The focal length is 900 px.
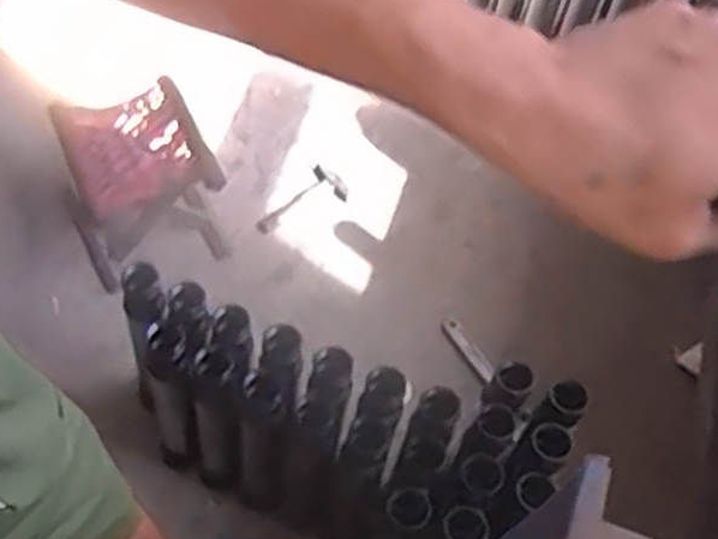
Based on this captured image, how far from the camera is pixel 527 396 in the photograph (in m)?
1.22

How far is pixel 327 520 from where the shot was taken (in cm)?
140.3

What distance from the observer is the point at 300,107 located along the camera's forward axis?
2.14 metres

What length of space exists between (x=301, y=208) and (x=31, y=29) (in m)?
0.88

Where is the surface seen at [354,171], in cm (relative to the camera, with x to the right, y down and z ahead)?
(-1.1, -20.8, 193.8)

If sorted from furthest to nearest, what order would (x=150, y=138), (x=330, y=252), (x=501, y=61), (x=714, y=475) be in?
(x=330, y=252) → (x=150, y=138) → (x=714, y=475) → (x=501, y=61)

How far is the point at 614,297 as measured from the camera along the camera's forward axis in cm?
172.7

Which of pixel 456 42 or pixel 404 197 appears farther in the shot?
pixel 404 197

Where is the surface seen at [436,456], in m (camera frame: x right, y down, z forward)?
(0.102, 0.248, 1.192)

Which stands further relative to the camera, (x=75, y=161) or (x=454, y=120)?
(x=75, y=161)

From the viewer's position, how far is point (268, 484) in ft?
4.95

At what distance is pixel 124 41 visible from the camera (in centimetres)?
222.0

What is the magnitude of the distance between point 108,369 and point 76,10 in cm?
104.1

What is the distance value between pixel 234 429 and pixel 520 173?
3.170ft

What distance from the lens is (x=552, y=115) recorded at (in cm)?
34.7

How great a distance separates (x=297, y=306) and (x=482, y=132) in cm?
137.9

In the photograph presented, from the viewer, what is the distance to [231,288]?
5.658ft

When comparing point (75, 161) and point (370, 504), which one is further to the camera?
point (75, 161)

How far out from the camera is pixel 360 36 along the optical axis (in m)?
0.35

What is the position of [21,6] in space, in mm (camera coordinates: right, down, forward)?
(-835, -650, 2211)

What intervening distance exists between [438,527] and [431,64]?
85.9cm

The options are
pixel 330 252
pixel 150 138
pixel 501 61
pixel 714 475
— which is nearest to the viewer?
pixel 501 61

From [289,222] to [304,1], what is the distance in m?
1.53
